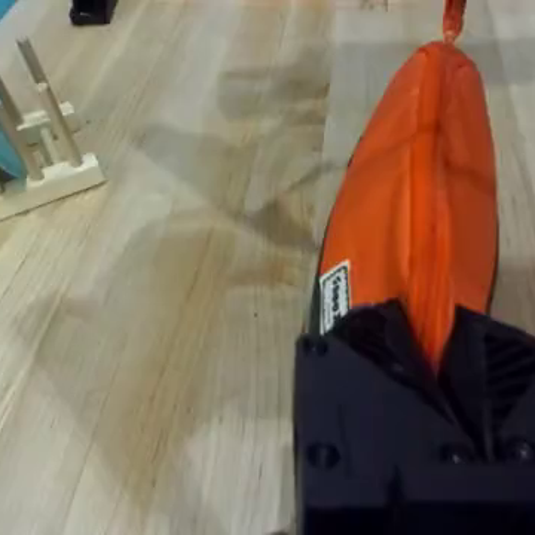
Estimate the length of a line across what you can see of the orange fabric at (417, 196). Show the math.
Physical size ≈ 6.5 cm
Opposite edges: (350, 169), (495, 228)
Apparent size = sqrt((495 - 350)^2 + (228 - 169)^2) = 157 px
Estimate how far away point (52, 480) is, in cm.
24.1
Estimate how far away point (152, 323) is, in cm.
29.1
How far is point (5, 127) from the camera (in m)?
0.310
